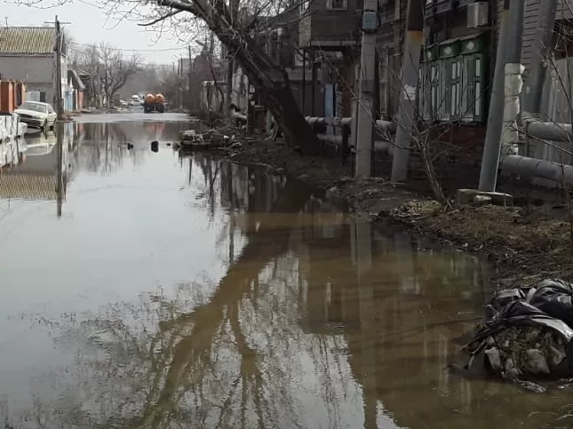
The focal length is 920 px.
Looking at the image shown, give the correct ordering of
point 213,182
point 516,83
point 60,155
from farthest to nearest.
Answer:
point 60,155 > point 213,182 > point 516,83

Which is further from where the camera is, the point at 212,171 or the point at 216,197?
the point at 212,171

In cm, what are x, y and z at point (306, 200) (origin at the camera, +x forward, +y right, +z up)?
(1651, 35, 26)

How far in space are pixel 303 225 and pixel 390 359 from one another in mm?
6781

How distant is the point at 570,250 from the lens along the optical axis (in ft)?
29.3

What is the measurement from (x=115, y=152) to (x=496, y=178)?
67.1 feet

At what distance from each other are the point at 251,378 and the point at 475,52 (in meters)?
17.2

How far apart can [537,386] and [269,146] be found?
23.0m

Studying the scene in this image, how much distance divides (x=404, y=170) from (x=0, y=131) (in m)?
20.1

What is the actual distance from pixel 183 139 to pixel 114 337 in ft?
87.1

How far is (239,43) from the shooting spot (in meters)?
23.2

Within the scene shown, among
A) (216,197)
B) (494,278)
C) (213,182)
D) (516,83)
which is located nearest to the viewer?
(494,278)

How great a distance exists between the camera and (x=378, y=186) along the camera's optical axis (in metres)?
16.3

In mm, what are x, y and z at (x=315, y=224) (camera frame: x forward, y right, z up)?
(13308, 411, -135)

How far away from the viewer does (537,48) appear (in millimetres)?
12173

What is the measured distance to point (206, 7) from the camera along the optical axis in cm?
2183

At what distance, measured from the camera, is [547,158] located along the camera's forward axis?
14730 millimetres

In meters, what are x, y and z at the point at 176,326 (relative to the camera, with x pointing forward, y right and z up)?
(7.25, -0.87, -0.88)

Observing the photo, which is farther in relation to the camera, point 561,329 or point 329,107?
point 329,107

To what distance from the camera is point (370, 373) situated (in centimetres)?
619

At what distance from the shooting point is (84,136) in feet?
140

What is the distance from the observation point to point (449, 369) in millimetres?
6283

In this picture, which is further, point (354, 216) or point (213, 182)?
point (213, 182)
